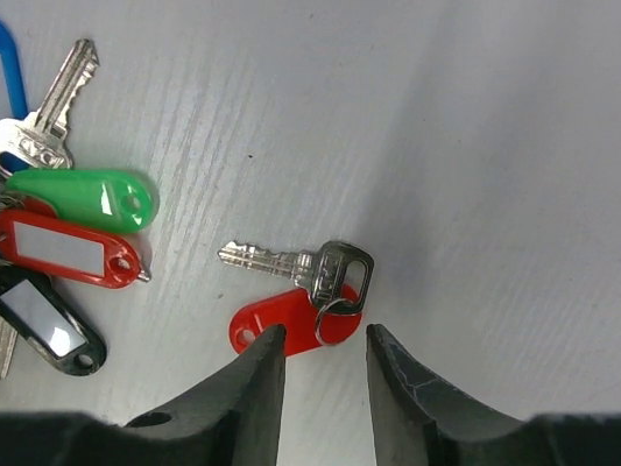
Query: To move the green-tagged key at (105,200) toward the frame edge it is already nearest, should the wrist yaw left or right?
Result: Right.
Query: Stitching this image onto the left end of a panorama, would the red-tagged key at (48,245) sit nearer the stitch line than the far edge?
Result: No.
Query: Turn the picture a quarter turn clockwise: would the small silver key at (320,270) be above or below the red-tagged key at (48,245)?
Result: Below.
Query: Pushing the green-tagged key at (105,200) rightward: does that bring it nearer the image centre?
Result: Yes.
